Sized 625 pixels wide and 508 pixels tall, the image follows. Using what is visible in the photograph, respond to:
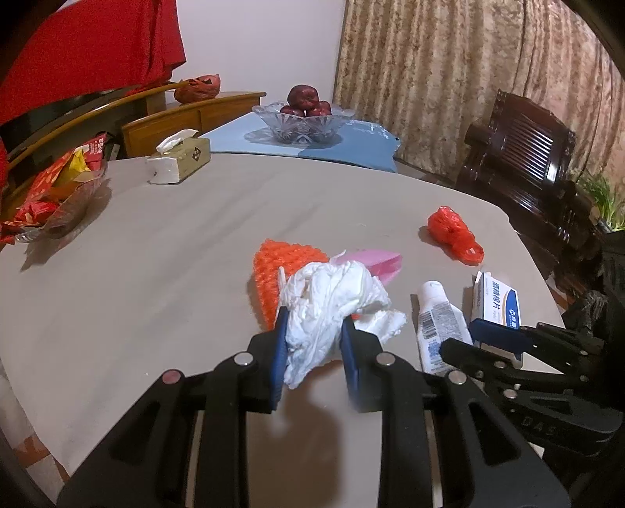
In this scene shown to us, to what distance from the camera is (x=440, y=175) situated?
1894 millimetres

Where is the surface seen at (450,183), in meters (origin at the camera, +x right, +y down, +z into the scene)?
(1.165, -0.626, 1.755)

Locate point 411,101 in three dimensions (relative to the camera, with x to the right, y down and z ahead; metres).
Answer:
(0.862, -1.380, 1.694)

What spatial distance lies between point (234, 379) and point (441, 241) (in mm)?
305

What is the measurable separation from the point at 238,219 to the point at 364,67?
236.0cm

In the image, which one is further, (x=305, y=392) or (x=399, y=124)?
(x=399, y=124)

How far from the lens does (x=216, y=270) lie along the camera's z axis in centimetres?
23.6

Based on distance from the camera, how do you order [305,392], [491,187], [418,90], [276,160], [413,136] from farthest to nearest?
1. [413,136]
2. [418,90]
3. [491,187]
4. [276,160]
5. [305,392]

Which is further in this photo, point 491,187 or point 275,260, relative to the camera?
point 491,187

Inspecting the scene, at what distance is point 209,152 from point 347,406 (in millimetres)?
505

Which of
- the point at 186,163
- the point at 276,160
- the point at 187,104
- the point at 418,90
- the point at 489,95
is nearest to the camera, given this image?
the point at 186,163

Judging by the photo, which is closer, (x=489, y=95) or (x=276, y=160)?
(x=276, y=160)

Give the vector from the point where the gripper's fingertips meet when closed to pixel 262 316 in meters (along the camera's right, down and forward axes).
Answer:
(-0.045, 0.017, 0.071)

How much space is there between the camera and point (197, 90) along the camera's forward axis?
2.973 feet

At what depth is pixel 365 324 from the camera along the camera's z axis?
0.387 ft

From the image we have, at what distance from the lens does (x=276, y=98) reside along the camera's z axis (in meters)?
1.666

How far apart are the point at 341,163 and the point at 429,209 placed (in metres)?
0.206

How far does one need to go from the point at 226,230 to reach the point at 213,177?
7.06 inches

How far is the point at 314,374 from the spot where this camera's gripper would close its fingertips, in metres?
0.065

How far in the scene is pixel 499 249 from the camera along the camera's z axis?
305 millimetres

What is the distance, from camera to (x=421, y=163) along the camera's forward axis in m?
1.967

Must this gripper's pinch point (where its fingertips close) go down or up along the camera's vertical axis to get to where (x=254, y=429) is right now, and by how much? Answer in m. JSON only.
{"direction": "down", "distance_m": 0.084}

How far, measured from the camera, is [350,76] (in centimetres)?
189.5

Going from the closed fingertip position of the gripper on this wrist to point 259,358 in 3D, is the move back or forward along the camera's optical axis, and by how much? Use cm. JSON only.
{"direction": "back", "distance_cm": 4.8}

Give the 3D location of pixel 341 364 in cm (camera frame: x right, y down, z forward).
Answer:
(2.1, 8.4, 17.4)

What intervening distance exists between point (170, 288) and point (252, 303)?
0.298 feet

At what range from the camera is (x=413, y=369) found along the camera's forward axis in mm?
71
